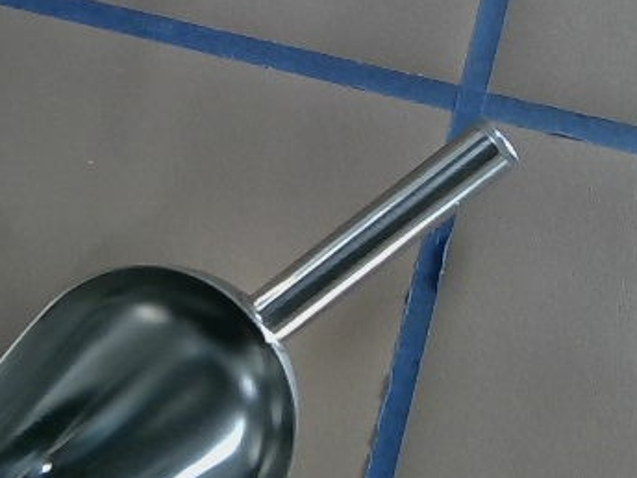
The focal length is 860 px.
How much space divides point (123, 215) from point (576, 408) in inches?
7.10

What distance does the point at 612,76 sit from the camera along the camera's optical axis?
1.058ft

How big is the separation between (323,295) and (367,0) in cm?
12.0

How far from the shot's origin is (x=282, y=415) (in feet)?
0.927

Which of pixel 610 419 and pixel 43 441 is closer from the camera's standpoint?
pixel 43 441

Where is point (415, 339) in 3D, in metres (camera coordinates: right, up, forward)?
(0.035, -0.037, 0.318)

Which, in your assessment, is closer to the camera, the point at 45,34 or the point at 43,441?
the point at 43,441

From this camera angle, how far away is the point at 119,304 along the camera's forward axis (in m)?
0.281

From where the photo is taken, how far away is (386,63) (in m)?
0.322

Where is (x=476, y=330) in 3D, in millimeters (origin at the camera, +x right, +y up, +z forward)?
(57, -33, 319)

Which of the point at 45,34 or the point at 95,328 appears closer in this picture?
the point at 95,328

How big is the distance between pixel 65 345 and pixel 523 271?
0.541 ft

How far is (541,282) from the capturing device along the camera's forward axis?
32.0 centimetres

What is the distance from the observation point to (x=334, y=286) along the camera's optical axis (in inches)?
10.73

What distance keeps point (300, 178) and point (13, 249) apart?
0.112 m

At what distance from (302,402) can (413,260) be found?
6.6 centimetres

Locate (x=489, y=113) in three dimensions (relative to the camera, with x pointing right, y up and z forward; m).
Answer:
(0.064, 0.047, 0.322)

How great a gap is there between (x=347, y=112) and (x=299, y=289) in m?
0.082

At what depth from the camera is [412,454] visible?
317 mm

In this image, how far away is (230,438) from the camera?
0.947 feet

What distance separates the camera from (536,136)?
322mm
